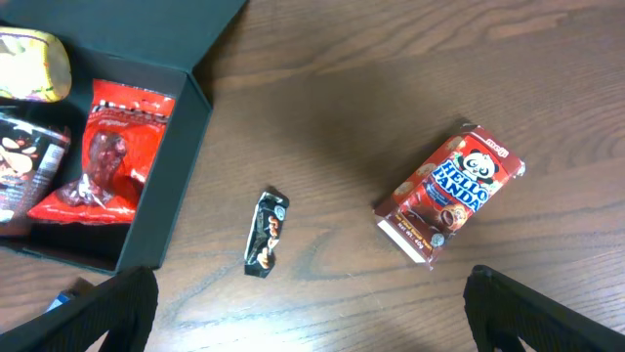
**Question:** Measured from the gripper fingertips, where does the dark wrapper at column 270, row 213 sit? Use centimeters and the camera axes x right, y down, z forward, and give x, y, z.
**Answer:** (-3.9, 0.4, 22.1)

